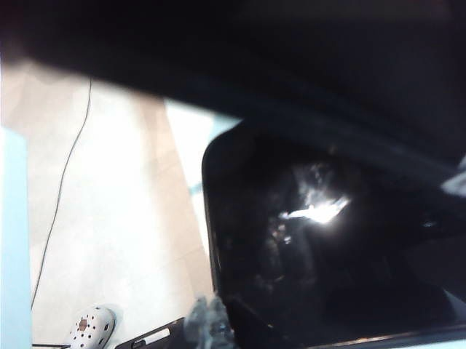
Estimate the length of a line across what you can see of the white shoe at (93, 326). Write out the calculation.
Real size ≈ 11.1 cm
Edge pixels: (73, 326), (114, 326)
Size in pixels = 114 - 73 = 41 px
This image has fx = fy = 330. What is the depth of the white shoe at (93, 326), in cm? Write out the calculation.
Distance = focal length × real size / size in pixels = 330 × 11.1 / 41 = 89.3 cm
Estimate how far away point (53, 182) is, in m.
1.290
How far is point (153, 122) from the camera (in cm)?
119.0
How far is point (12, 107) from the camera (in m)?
1.610
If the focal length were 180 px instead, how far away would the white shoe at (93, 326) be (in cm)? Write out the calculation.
Distance = focal length × real size / size in pixels = 180 × 11.1 / 41 = 48.7 cm
